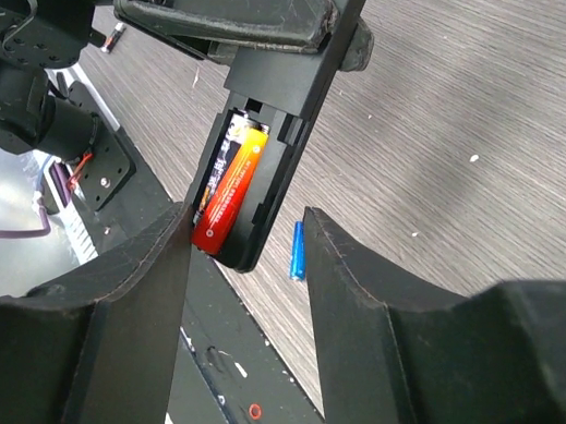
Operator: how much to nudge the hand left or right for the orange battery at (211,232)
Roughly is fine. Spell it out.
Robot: Left: one centimetre.
